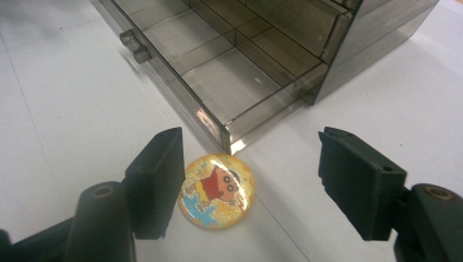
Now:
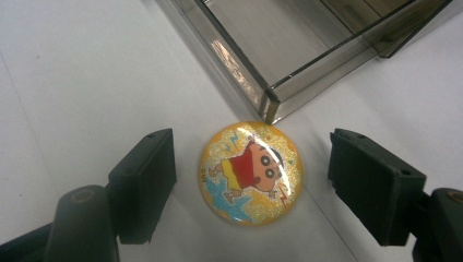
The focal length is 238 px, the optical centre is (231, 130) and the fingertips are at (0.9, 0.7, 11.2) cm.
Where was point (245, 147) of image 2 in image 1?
[212, 171]
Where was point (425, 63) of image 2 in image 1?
[339, 108]
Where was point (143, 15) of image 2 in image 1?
[138, 86]
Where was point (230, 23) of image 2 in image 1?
[201, 88]
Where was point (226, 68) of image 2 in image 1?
[198, 117]
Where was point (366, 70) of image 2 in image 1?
[299, 114]
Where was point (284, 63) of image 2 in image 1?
[237, 111]
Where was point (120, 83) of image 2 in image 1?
[120, 133]
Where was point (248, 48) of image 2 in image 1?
[214, 104]
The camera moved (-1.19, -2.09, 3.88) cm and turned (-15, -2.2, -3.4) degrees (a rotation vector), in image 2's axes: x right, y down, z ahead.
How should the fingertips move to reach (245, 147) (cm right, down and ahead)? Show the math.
Match in image 1: (212, 171)
Lens distortion: small
Without the rotation = (212, 171) rotated by (15, 2.2, 3.4) degrees = (221, 107)
Parallax in y = 107 − 147 = -40 px
Pixels from centre = 107 − 130 = -23 px
Depth = (focal length × move down − pixels from centre × move ahead) ÷ parallax = (238 × (-2.09) − (-23) × 3.88) ÷ (-40) = (-497.42 − (-89.24)) ÷ (-40) = -408.18 ÷ (-40) = 10.2 cm
Right of the camera = (x − centre x) × depth ÷ focal length = (245 − 231) × 10.2 ÷ 238 = 0.6 cm
Down from the camera = (y − centre y) × depth ÷ focal length = (147 − 130) × 10.2 ÷ 238 = 0.7 cm
From the fingertips = (right, down, depth) − fingertips = (0.6, 0.7, 10.2) − (0.9, 0.7, 11.2) = (-0.3, 0.0, -1.0) cm
Would the fingertips close on that exact spot? yes
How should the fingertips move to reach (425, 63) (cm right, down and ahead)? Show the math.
Match in image 1: (339, 108)
Lens distortion: small
Without the rotation = (339, 108) rotated by (15, 2.2, 3.4) degrees = (360, 48)
Parallax in x = 360 − 425 = -65 px
Pixels from centre = 360 − 231 = 129 px
Depth = (focal length × move right − pixels from centre × move ahead) ÷ parallax = (238 × (-1.19) − 129 × 3.88) ÷ (-65) = (-283.22 − 500.52) ÷ (-65) = -783.74 ÷ (-65) = 12.1 cm
Right of the camera = (x − centre x) × depth ÷ focal length = (425 − 231) × 12.1 ÷ 238 = 9.9 cm
Down from the camera = (y − centre y) × depth ÷ focal length = (63 − 130) × 12.1 ÷ 238 = -3.4 cm
From the fingertips = (right, down, depth) − fingertips = (9.9, -3.4, 12.1) − (0.9, 0.7, 11.2) = (9.0, -4.1, 0.9) cm
Would the fingertips close on that exact spot? no
